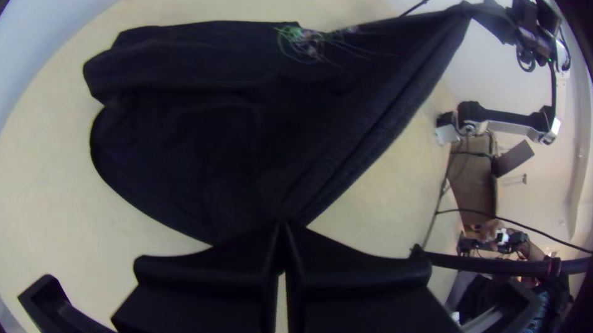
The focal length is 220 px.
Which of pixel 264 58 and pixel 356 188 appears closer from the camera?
pixel 264 58

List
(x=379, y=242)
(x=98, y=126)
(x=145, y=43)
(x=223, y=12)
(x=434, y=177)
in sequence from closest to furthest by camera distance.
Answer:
(x=98, y=126), (x=145, y=43), (x=223, y=12), (x=379, y=242), (x=434, y=177)

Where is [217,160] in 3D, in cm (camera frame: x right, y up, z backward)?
(-8.5, 0.7, -22.1)

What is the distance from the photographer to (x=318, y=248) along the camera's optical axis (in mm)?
62

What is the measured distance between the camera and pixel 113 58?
160 mm

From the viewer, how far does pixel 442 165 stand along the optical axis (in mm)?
483

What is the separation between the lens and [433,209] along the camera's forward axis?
1.445 feet

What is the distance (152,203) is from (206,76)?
0.519 ft

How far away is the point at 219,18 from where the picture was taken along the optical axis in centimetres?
24.9

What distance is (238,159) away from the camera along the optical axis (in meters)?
0.230

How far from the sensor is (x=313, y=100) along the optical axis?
0.891 ft

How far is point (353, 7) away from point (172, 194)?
0.543m

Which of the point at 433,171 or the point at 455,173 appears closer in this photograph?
the point at 433,171

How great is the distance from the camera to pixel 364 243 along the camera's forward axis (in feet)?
1.055

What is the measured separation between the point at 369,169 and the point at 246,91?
0.225 meters

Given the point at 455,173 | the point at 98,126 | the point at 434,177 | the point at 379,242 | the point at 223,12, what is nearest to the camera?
the point at 98,126

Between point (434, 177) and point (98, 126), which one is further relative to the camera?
point (434, 177)

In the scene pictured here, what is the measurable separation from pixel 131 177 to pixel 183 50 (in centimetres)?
16.4

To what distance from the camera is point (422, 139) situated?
1.450 feet

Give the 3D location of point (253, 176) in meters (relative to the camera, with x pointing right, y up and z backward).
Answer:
(-0.046, -0.010, -0.229)

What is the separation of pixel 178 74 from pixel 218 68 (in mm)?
50

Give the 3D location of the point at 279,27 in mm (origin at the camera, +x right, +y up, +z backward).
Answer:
(-23, 217, -283)

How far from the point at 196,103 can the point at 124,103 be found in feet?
0.291
